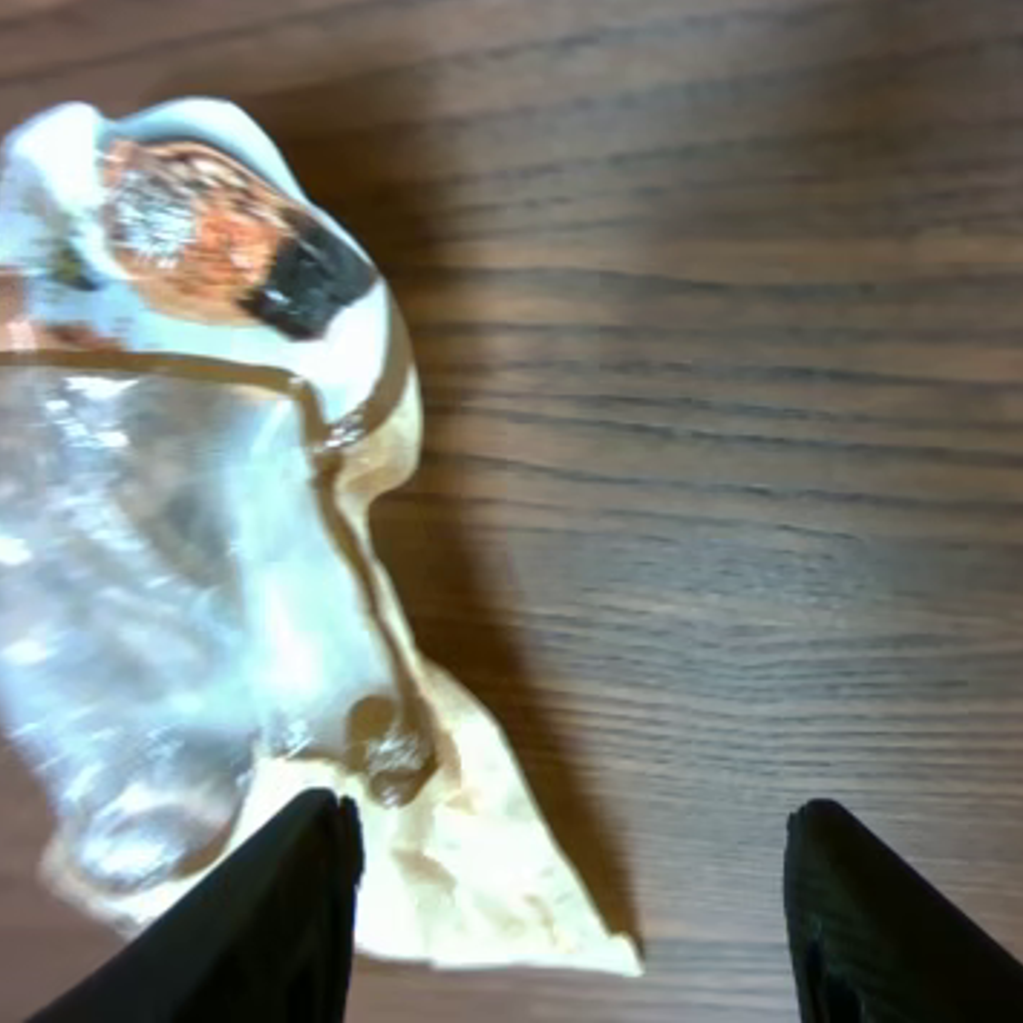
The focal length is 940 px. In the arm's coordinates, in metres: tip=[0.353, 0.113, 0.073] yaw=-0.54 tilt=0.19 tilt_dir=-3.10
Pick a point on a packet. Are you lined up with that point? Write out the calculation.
Packet: pixel (76, 413)
Going straight down, the gripper lands at: (665, 471)
Gap right in the picture ≈ -0.089 m
Gap up in the picture ≈ 0.017 m
Picture right, in the arm's axes = (cos(yaw), sin(yaw)) = (cos(-0.54), sin(-0.54)) = (0.858, -0.514)
Picture up, in the arm's axes = (-sin(yaw), cos(yaw)) = (0.514, 0.858)
Move = gap right · picture right + gap up · picture up = -0.089 · (0.858, -0.514) + 0.017 · (0.514, 0.858) = (-0.068, 0.060) m
New position = tip + move = (0.353, 0.113) + (-0.068, 0.060) = (0.285, 0.173) m
Distance to move = √((-0.068)² + 0.060²) = 0.091 m
Lined up (within 0.02 m)? 0.091 ≥ 0.02, so no
